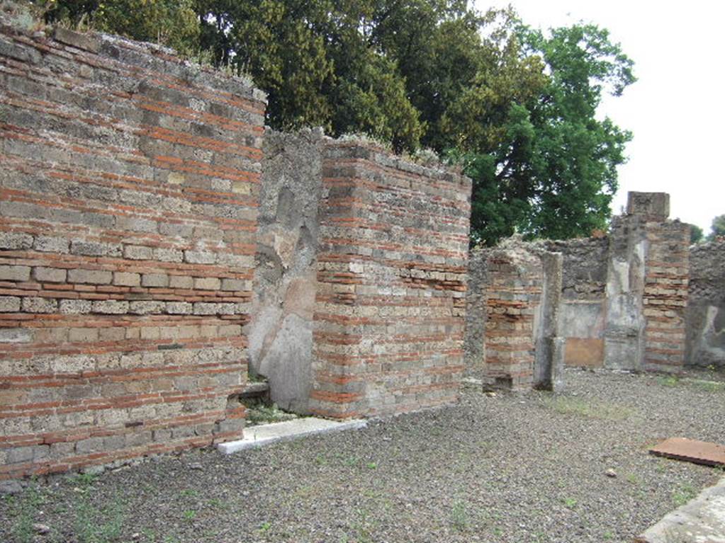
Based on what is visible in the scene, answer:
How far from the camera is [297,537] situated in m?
4.11

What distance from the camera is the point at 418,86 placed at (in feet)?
64.2

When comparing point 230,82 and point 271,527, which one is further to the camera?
point 230,82

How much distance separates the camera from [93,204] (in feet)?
15.9

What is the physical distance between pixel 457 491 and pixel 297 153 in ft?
13.3

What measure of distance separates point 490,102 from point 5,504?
56.7ft

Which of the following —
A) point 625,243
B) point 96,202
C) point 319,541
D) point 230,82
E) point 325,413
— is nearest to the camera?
point 319,541

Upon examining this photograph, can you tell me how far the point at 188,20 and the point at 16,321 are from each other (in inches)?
438

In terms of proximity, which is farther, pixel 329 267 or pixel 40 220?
pixel 329 267

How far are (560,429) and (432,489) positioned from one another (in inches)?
124

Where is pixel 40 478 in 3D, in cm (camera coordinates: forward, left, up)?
(457, 223, -143)

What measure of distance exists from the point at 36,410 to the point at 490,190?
16.9m

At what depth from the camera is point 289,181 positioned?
7.41m

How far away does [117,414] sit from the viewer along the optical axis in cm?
501

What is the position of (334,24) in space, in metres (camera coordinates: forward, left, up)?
(17.31, 0.74, 6.48)

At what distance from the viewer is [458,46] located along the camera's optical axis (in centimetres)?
1944

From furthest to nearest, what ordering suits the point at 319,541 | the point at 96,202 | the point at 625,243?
the point at 625,243, the point at 96,202, the point at 319,541

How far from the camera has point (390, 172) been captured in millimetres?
7559

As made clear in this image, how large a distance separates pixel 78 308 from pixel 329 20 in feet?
46.7

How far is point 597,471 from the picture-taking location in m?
6.18

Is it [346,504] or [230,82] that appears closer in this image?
[346,504]

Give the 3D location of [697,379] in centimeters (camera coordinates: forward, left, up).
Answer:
(1292, -655, -211)

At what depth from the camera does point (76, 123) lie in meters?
4.78
